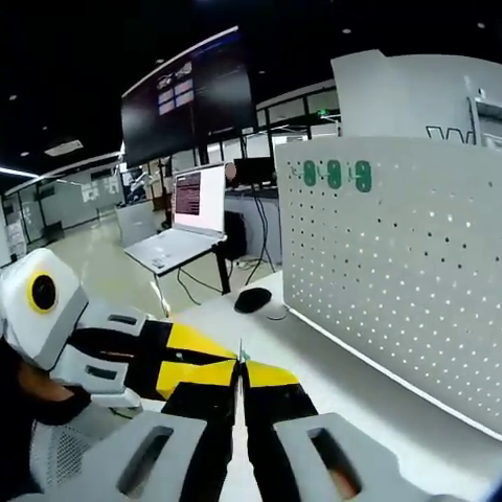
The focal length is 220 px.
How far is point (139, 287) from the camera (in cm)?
238.5
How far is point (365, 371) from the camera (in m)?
0.307
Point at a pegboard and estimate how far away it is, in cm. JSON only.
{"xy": [419, 241], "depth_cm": 20.7}
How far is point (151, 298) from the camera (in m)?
2.153
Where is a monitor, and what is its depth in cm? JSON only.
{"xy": [199, 188], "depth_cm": 76.0}
